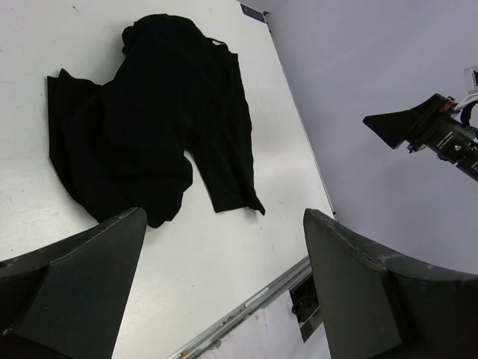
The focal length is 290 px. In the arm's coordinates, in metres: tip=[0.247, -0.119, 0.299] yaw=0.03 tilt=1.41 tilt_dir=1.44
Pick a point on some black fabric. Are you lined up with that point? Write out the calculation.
Black fabric: pixel (122, 134)
Going straight down, the gripper lands at: (56, 274)
Error right in the picture ≈ 0.021 m
Error up in the picture ≈ 0.175 m
Picture right, in the arm's axes = (cos(yaw), sin(yaw)) = (cos(0.03), sin(0.03)) = (1.000, 0.030)
Picture up, in the arm's axes = (-sin(yaw), cos(yaw)) = (-0.030, 1.000)
Move = error right × picture right + error up × picture up = 0.021 × (1.000, 0.030) + 0.175 × (-0.030, 1.000) = (0.016, 0.176) m
Goal = tip + move = (0.247, -0.119) + (0.016, 0.176) = (0.263, 0.057) m
Distance to move = √(0.016² + 0.176²) = 0.177 m
Lined up (within 0.02 m)? 0.177 ≥ 0.02, so no
